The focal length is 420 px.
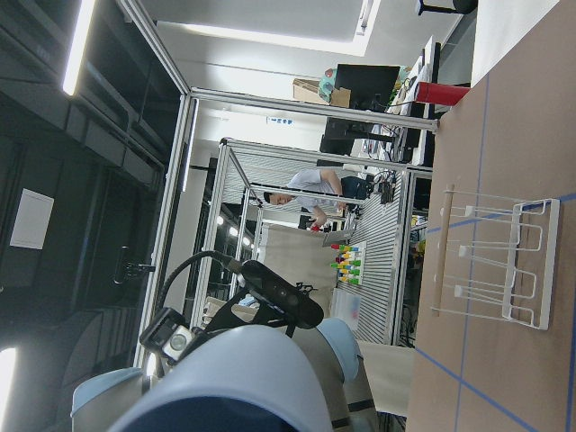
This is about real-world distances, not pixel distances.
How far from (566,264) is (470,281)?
0.352 meters

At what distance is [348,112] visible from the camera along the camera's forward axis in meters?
1.614

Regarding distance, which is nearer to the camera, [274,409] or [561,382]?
[274,409]

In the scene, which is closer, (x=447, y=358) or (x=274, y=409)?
(x=274, y=409)

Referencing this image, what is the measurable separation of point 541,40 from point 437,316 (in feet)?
2.461

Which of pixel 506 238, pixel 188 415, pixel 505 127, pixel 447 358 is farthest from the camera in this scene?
pixel 447 358

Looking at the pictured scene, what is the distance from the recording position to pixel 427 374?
48.73 inches

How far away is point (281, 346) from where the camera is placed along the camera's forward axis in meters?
0.244

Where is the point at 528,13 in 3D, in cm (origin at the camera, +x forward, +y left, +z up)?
(106.9, -62.2, 52.2)

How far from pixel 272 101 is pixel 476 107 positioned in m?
0.830

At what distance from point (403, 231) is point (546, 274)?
1048mm

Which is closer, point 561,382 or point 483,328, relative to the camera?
point 561,382

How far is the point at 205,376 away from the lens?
199 millimetres

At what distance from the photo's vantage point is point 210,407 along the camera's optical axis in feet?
0.778

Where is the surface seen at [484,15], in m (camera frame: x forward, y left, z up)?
(1.336, -0.634, 0.642)

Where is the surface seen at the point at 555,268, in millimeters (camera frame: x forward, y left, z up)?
(703, -454, -92)

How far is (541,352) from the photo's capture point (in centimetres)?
70.7

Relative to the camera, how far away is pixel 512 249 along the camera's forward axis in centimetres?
84.8

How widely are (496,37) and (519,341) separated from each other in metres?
0.911

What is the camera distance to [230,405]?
24.7cm

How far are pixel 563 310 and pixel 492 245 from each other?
0.300 meters

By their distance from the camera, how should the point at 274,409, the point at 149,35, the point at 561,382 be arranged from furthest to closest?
the point at 149,35, the point at 561,382, the point at 274,409

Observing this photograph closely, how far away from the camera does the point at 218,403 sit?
0.242 m
